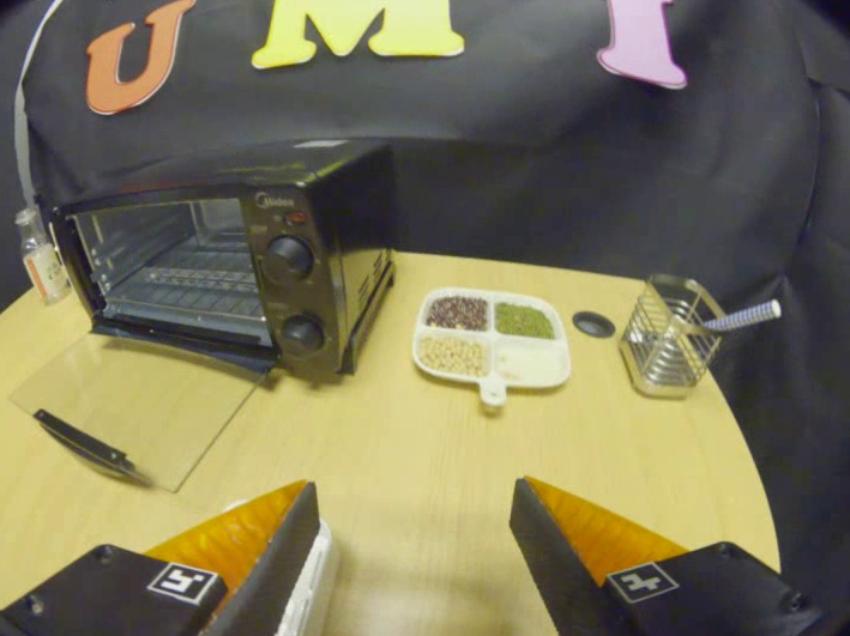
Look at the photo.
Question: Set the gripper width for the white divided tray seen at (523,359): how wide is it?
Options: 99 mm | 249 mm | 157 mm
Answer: 157 mm

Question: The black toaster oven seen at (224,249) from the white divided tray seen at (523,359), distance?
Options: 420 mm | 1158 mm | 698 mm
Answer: 420 mm

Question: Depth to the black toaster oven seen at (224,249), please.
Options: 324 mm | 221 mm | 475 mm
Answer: 475 mm

